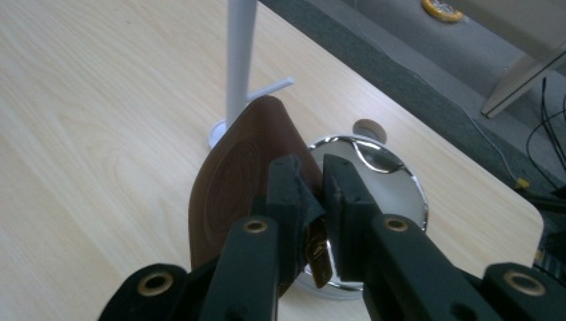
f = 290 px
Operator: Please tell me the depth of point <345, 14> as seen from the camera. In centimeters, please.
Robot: Roughly 167.6 cm.
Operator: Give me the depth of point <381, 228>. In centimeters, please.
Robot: The depth is 7.0 cm.
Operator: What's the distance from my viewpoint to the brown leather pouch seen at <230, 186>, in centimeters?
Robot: Somewhere near 14.0 cm.
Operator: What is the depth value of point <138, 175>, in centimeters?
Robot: Its depth is about 30.8 cm.
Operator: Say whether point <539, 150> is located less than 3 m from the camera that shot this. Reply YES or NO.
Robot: YES
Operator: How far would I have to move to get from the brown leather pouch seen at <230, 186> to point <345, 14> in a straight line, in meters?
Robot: Roughly 1.803 m.
